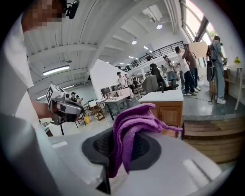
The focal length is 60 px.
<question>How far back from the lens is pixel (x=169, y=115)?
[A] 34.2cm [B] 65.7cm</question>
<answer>B</answer>
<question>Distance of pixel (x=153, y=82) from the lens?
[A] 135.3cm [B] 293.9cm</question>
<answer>A</answer>
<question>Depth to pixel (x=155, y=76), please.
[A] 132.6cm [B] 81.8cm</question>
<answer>A</answer>
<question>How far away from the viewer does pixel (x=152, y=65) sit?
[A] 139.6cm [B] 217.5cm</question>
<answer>A</answer>
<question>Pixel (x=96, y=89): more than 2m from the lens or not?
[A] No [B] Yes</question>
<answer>B</answer>
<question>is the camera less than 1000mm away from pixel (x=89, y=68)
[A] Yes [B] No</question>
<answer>B</answer>
